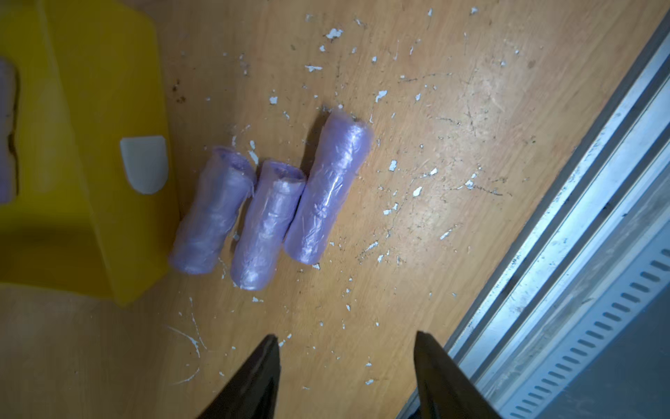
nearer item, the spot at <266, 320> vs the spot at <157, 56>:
spot at <157, 56>
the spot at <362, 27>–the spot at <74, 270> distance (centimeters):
27.6
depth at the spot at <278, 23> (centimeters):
16.1
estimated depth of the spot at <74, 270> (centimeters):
18.3
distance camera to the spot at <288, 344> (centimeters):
25.9
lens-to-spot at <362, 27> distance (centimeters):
16.0
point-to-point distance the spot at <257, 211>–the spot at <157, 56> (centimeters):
12.5
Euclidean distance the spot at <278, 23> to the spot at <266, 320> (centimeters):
24.8
